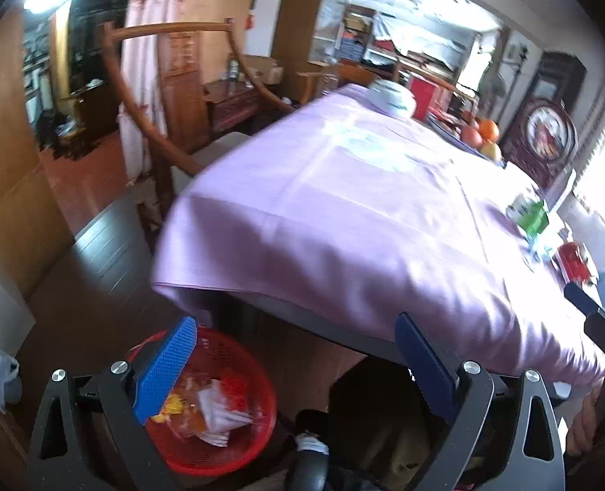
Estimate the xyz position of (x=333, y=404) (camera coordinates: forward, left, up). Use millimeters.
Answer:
(352, -54, -266)

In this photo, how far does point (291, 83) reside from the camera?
7.496 feet

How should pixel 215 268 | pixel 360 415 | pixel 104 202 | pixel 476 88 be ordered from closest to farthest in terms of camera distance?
pixel 215 268 → pixel 360 415 → pixel 104 202 → pixel 476 88

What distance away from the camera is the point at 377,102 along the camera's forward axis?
563 millimetres

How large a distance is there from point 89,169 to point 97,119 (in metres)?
0.927

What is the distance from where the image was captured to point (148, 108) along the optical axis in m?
1.292

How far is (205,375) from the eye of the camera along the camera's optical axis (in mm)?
335

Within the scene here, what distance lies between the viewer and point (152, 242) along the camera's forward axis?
723 millimetres

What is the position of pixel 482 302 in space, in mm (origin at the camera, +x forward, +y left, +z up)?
(183, -168, -52)

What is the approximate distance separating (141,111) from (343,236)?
1.726 feet

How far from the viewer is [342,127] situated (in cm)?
39.1

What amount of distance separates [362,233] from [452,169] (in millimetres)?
353

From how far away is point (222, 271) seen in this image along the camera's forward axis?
20.3 centimetres

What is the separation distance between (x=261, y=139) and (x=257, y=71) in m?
2.234

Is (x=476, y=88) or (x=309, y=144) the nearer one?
(x=309, y=144)

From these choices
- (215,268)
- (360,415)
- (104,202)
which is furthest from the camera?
(104,202)

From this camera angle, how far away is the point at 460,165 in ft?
1.452

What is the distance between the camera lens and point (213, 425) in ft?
0.907

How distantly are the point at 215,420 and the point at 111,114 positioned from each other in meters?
3.372

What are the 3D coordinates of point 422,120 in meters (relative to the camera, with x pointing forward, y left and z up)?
(0.660, -0.390, 0.400)

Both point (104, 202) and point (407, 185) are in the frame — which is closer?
point (407, 185)

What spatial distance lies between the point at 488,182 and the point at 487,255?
0.319 meters

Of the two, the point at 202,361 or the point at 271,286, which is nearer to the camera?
the point at 271,286
